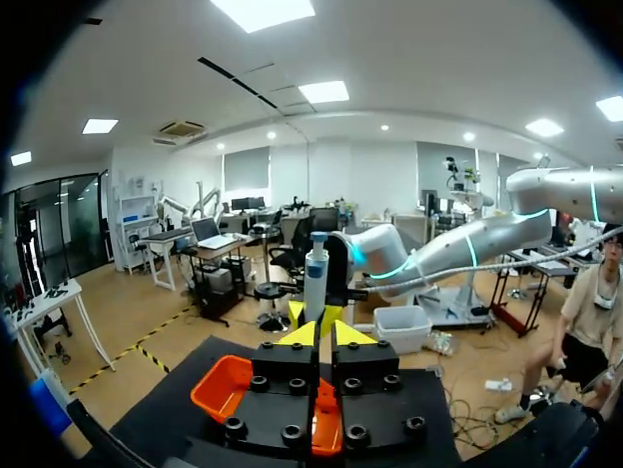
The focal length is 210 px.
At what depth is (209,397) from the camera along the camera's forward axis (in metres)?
0.30

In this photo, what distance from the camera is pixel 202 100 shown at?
2.24 meters

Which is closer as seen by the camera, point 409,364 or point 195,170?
point 409,364

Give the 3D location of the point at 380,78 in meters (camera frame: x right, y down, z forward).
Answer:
(0.792, -1.882, 1.940)

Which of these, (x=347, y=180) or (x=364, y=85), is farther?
(x=347, y=180)

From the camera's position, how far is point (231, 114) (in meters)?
2.98

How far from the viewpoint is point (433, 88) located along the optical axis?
188.0 centimetres

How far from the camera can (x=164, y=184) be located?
4003 mm

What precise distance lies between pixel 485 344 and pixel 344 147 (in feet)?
15.13

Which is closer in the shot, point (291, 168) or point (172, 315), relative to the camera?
point (172, 315)

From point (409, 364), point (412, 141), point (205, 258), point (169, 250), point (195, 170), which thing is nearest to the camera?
point (409, 364)

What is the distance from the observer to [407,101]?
245.2cm

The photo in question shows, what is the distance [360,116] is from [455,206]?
3140 millimetres

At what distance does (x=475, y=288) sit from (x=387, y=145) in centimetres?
362.7

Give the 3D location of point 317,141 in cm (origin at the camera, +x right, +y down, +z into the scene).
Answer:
(13.4, -221.8, 474.8)

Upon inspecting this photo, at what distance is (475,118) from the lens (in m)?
2.29

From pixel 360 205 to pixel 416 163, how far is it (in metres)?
1.72

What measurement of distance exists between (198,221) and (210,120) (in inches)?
89.19

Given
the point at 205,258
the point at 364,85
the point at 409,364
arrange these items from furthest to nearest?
1. the point at 364,85
2. the point at 205,258
3. the point at 409,364

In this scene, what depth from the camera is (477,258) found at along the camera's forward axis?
0.34 meters

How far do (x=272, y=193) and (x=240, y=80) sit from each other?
3.45 metres

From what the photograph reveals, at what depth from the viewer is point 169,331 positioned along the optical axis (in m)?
1.60

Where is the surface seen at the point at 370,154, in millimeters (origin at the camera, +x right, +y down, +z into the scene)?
(1361, -1866, 4568)
